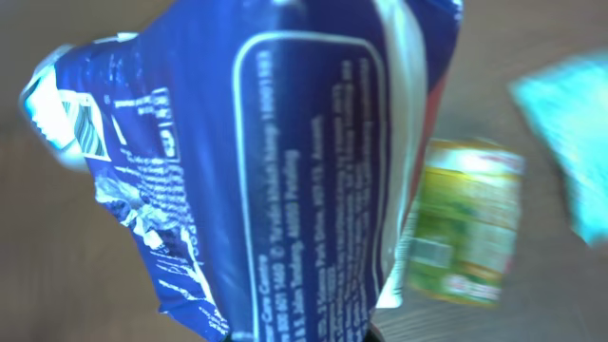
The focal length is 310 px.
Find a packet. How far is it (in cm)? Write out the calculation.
Location: (463, 247)
Opposite edges: (455, 301), (479, 140)
Span in the image = sqrt((479 - 455)**2 + (301 - 140)**2) = 163 px
Real span ~ 12.4 cm
Depth = focal length * real span / span in the image = 310 * 12.4 / 163 = 23.6 cm
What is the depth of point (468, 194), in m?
0.23
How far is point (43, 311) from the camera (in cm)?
50.5
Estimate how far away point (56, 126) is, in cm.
37.9
